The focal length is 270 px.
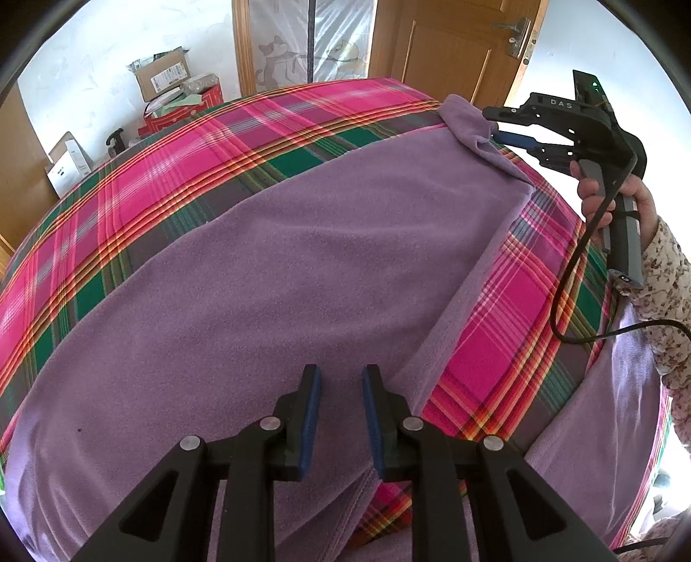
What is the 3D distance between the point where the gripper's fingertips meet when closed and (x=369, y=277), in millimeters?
54

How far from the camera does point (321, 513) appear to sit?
9.5 centimetres

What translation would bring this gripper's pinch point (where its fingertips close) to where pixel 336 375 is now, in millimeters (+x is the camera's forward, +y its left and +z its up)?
(-6, 3, 0)

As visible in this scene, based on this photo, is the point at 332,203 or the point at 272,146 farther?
the point at 272,146

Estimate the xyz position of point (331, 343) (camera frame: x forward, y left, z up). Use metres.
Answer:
(0.130, 0.006, -0.019)

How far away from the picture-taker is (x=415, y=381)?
0.396 ft

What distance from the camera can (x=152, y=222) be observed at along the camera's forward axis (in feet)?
0.53

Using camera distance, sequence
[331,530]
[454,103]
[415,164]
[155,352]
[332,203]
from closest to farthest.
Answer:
[331,530], [155,352], [332,203], [415,164], [454,103]

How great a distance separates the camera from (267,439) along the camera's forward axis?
69 mm

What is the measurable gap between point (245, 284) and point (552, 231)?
0.867ft

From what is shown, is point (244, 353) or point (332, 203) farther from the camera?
point (332, 203)

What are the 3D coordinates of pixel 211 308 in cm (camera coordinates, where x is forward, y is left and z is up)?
(13.0, 7.0, -0.3)

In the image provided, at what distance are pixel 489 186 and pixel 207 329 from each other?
248mm

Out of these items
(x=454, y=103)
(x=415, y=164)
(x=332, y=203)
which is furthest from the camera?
(x=454, y=103)

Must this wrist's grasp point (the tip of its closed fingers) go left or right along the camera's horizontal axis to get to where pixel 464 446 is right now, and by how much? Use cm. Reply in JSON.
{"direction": "right", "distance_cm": 3.8}

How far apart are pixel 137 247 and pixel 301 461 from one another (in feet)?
0.61

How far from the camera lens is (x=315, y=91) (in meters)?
0.28

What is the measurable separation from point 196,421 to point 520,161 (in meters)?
0.40

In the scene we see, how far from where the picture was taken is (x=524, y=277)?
6.39 inches

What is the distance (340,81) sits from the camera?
303 mm

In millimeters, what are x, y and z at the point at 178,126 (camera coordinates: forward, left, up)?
(235, 213, 229)

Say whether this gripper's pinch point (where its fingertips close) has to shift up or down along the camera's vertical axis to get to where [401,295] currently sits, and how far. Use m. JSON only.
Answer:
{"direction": "up", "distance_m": 0.039}

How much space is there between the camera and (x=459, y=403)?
0.12 metres

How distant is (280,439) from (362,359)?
0.06 m

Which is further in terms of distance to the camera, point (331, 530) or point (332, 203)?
point (332, 203)

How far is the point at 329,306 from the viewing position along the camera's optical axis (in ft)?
0.45

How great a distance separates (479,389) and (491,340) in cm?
3.1
